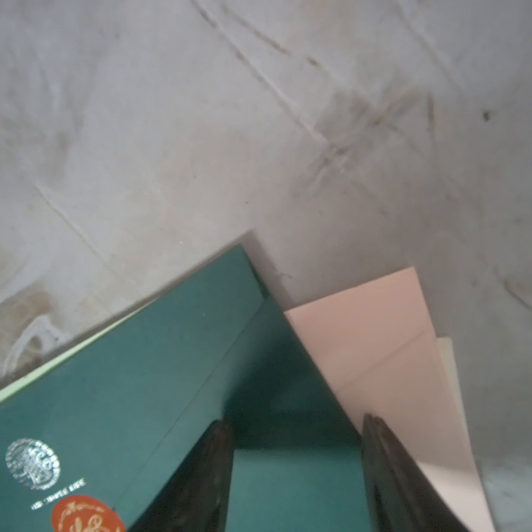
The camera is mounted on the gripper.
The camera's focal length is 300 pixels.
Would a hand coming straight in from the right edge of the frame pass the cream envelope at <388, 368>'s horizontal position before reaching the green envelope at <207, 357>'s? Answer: Yes.
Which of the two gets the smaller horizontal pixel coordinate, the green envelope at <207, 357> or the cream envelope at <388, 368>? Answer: The green envelope.
